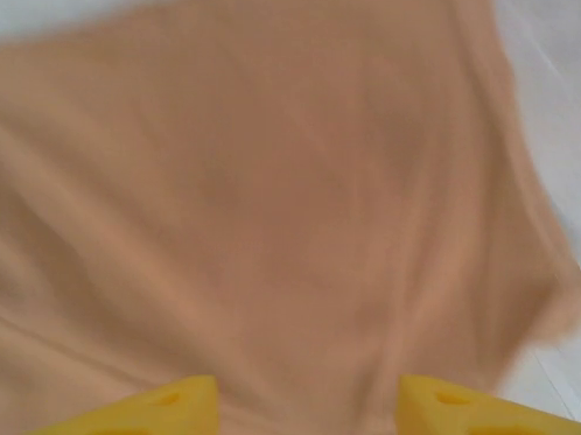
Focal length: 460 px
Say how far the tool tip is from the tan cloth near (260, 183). 63 millimetres
